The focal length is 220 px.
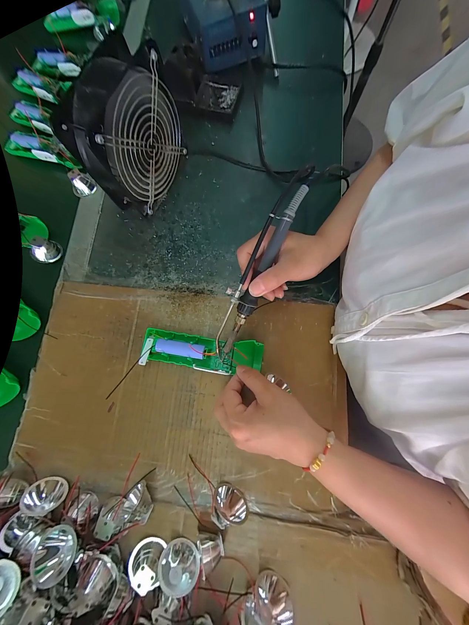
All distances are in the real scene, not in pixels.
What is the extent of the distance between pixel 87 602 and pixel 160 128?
51.8cm

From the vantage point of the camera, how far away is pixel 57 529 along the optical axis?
0.229 meters

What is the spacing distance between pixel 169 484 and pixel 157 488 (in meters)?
0.015

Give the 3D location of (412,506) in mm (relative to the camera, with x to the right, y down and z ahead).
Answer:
(143, 156, 181)

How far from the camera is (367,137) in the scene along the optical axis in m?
1.144

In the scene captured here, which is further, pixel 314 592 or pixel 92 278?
pixel 92 278

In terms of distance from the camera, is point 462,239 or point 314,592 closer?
point 462,239

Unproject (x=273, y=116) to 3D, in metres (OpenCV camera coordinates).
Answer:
(0.074, -0.366, 0.419)

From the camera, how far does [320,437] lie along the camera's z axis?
20.3 cm

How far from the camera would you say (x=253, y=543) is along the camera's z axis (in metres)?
0.252

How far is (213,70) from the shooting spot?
34.7cm

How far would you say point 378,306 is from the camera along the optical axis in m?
0.195

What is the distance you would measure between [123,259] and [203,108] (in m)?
0.270

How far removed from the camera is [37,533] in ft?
0.782

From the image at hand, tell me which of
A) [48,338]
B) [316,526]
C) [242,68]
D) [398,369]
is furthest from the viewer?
[242,68]

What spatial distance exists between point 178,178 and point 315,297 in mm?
288

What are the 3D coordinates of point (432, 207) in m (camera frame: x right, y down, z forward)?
(0.153, -0.081, 0.173)

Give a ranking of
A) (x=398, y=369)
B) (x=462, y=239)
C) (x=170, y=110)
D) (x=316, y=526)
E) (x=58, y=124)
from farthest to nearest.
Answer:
(x=170, y=110) → (x=316, y=526) → (x=58, y=124) → (x=398, y=369) → (x=462, y=239)

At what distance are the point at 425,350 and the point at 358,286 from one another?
84mm

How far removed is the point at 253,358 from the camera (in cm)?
29.0

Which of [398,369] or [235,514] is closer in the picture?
[398,369]

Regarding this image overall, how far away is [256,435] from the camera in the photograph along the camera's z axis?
0.692ft

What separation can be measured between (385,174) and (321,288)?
0.495 feet
